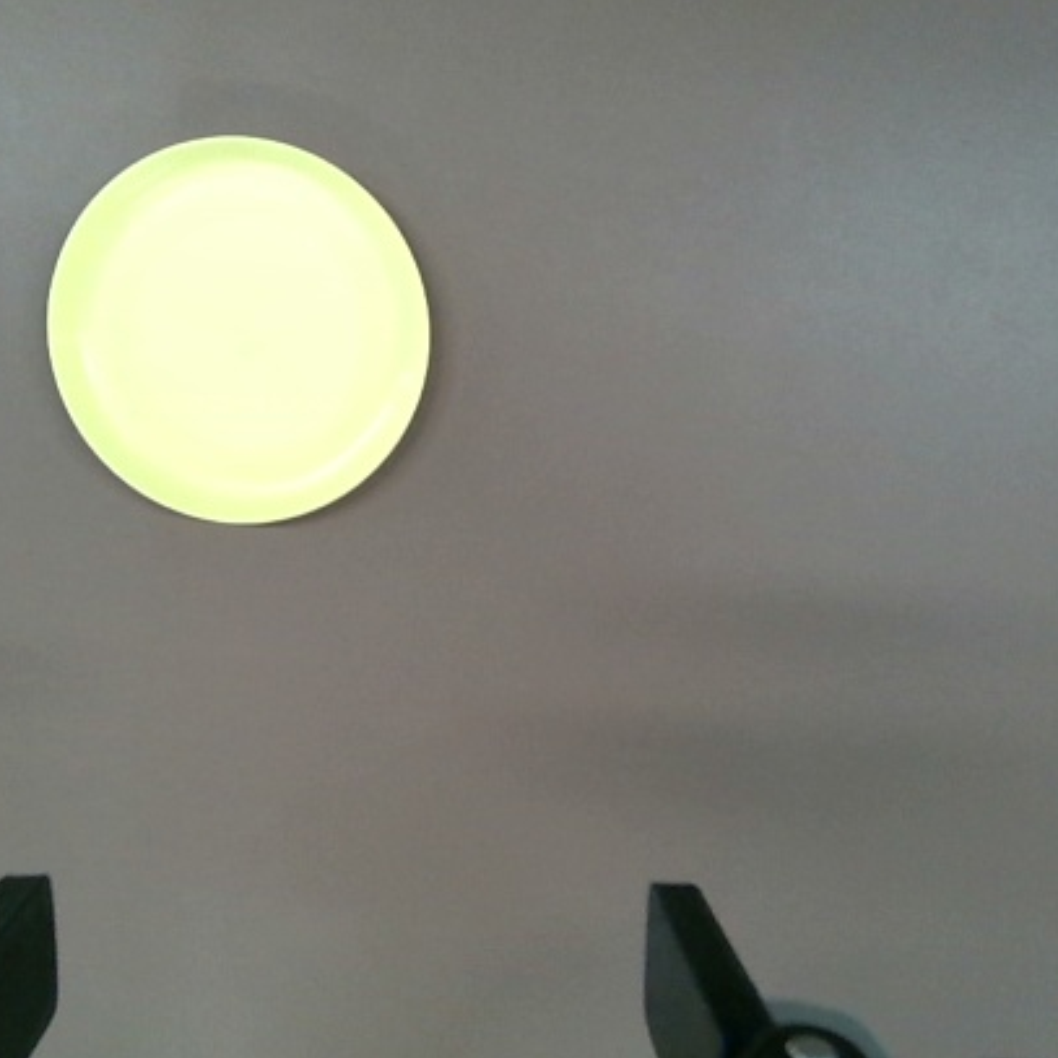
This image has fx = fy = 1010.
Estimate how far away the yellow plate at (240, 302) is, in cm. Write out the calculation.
Real size ≈ 18.5 cm
Opposite edges: (237, 139), (237, 521)
Size in the image = 521 - 139 = 382 px
Distance = focal length · real size / size in the image = 1010 · 18.5 / 382 = 48.9 cm
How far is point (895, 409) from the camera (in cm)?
52.1
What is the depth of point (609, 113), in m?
0.488
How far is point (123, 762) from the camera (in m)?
0.553
